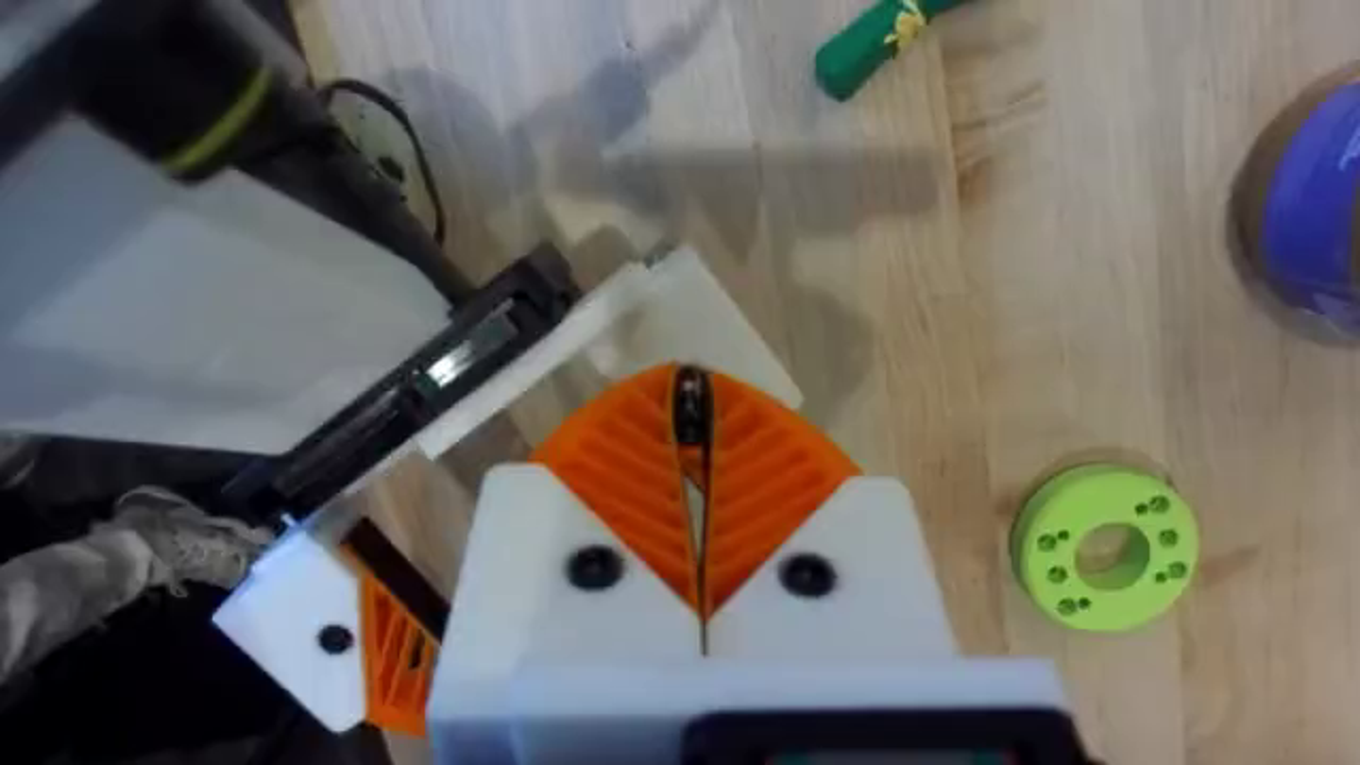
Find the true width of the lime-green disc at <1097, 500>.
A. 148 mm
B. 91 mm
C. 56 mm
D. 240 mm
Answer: B
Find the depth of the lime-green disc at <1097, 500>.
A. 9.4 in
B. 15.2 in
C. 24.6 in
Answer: B
